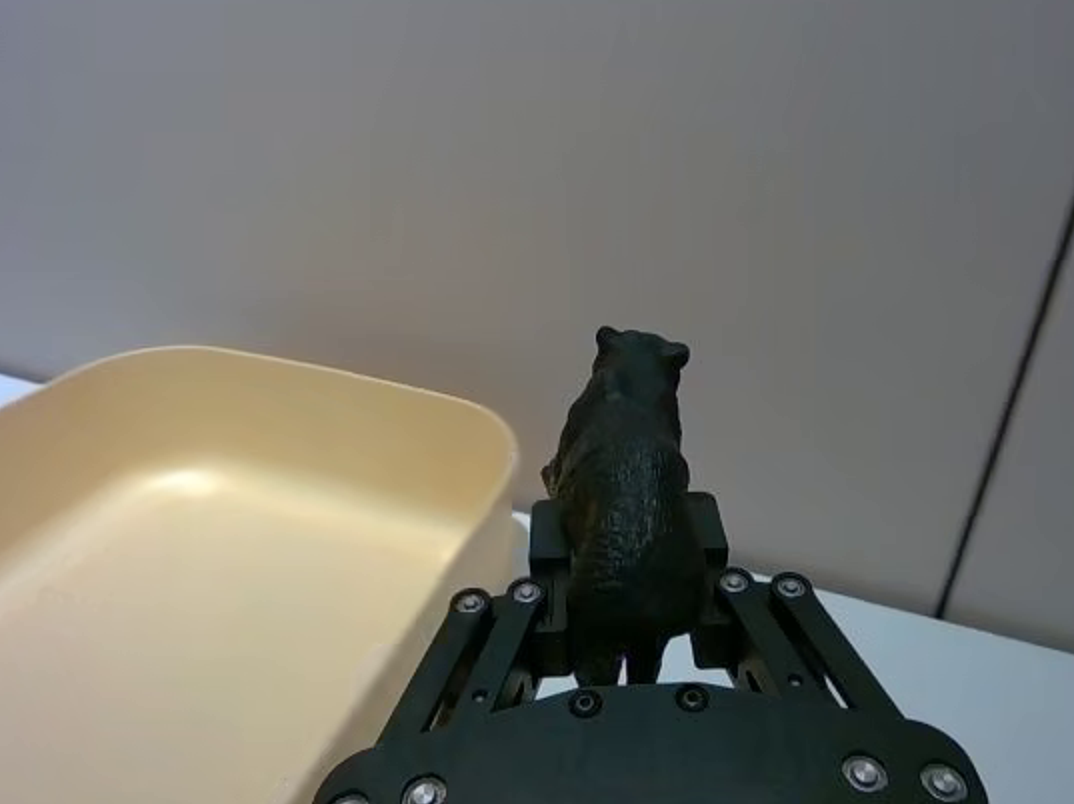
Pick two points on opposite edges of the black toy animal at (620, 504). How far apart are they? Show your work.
True span: about 2.5 cm
Endpoints: (561, 510), (687, 499)
Apparent span = sqrt((687 - 561)^2 + (510 - 499)^2) = 126 px
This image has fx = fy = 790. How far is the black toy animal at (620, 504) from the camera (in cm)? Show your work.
Distance = focal length * true span / apparent span = 790 * 2.5 / 126 = 15.7 cm
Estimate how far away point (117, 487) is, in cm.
42.6
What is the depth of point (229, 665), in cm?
34.4
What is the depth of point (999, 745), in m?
0.335
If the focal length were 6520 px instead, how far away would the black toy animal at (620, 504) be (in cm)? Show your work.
Distance = focal length * true span / apparent span = 6520 * 2.5 / 126 = 129.4 cm
